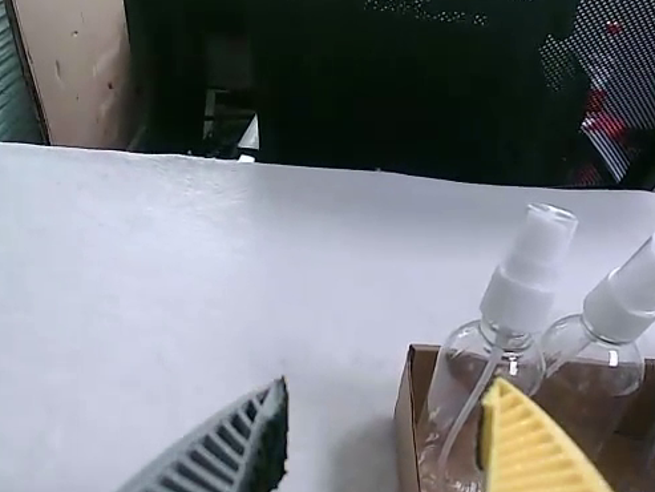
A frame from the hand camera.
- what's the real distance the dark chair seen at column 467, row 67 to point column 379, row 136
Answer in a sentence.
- I'd say 11.7 cm.
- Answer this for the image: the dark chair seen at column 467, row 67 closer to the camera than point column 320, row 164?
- Yes
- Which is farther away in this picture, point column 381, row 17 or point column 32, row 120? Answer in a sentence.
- Point column 32, row 120 is farther.
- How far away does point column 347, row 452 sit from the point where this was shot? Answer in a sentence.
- It's 30.5 cm away.
